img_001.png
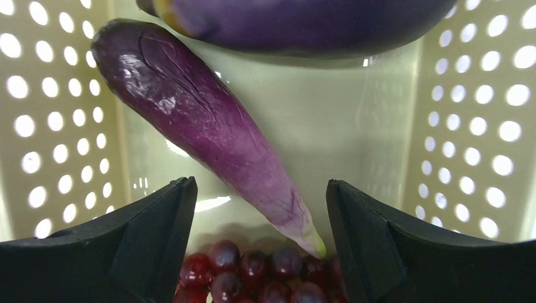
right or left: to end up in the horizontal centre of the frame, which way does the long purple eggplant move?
right

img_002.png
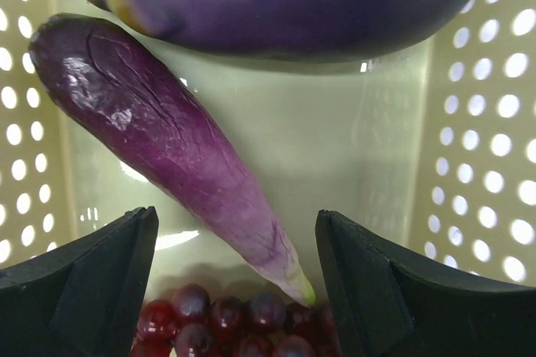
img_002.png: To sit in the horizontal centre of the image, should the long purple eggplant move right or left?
right

